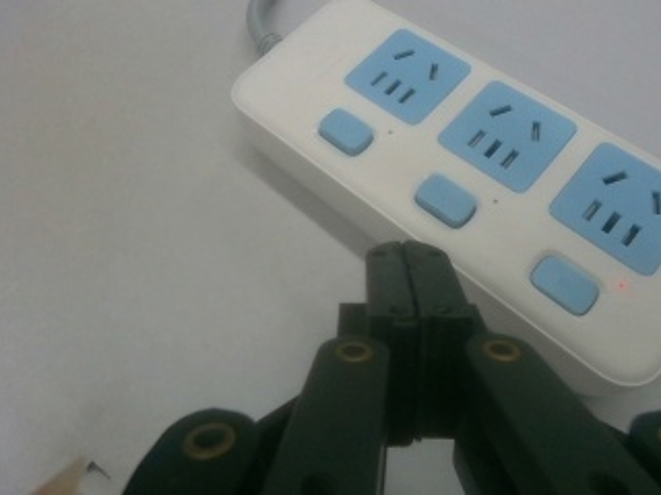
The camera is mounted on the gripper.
**Distance from point (67,203) to the small red light seen at (622,285) in millimetres?**
Close to 203 millimeters.

**Distance from point (341,388) to the strip seen at (502,176) in millimetres?**
Close to 98 millimeters.

**Distance from point (618,209) to point (248,147) in millimetres?**
Close to 138 millimeters.

**Distance from point (350,133) to point (284,69) in millimetres?**
Close to 41 millimeters.

